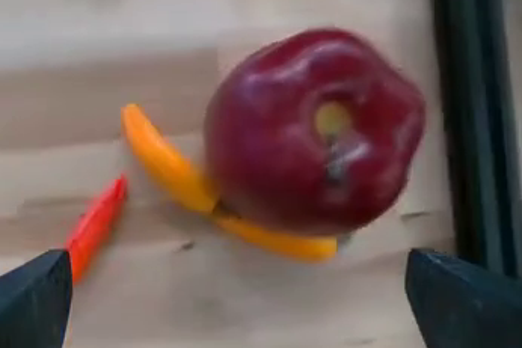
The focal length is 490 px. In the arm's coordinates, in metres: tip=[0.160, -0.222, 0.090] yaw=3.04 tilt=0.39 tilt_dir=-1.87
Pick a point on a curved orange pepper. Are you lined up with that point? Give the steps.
Curved orange pepper: pixel (192, 188)
Going straight down, the gripper lands at: (208, 236)
Error right in the image ≈ -0.007 m
Error up in the image ≈ 0.019 m
Image right, in the arm's axes = (cos(yaw), sin(yaw)) = (cos(3.04), sin(3.04)) = (-0.995, 0.101)
Image up, in the arm's axes = (-sin(yaw), cos(yaw)) = (-0.101, -0.995)
Move = error right × image right + error up × image up = -0.007 × (-0.995, 0.101) + 0.019 × (-0.101, -0.995) = (0.005, -0.020) m
New position = tip + move = (0.160, -0.222) + (0.005, -0.020) = (0.165, -0.242) m
Distance to move = √(0.005² + (-0.020)²) = 0.021 m
Lined up (within 0.02 m)? 0.021 ≥ 0.02, so no
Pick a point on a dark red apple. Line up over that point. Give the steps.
Dark red apple: pixel (316, 129)
Going straight down, the gripper lands at: (208, 236)
Error right in the image ≈ 0.023 m
Error up in the image ≈ 0.034 m
Image right, in the arm's axes = (cos(yaw), sin(yaw)) = (cos(3.04), sin(3.04)) = (-0.995, 0.101)
Image up, in the arm's axes = (-sin(yaw), cos(yaw)) = (-0.101, -0.995)
Move = error right × image right + error up × image up = 0.023 × (-0.995, 0.101) + 0.034 × (-0.101, -0.995) = (-0.026, -0.032) m
New position = tip + move = (0.160, -0.222) + (-0.026, -0.032) = (0.134, -0.254) m
Distance to move = √((-0.026)² + (-0.032)²) = 0.041 m
Lined up already (within 0.02 m)? 0.041 ≥ 0.02, so no
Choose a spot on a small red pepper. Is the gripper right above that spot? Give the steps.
Small red pepper: pixel (94, 228)
Going straight down, the gripper lands at: (208, 236)
Error right in the image ≈ -0.047 m
Error up in the image ≈ 0.003 m
Image right, in the arm's axes = (cos(yaw), sin(yaw)) = (cos(3.04), sin(3.04)) = (-0.995, 0.101)
Image up, in the arm's axes = (-sin(yaw), cos(yaw)) = (-0.101, -0.995)
Move = error right × image right + error up × image up = -0.047 × (-0.995, 0.101) + 0.003 × (-0.101, -0.995) = (0.046, -0.008) m
New position = tip + move = (0.160, -0.222) + (0.046, -0.008) = (0.206, -0.230) m
Distance to move = √(0.046² + (-0.008)²) = 0.047 m
Lined up (within 0.02 m)? 0.047 ≥ 0.02, so no
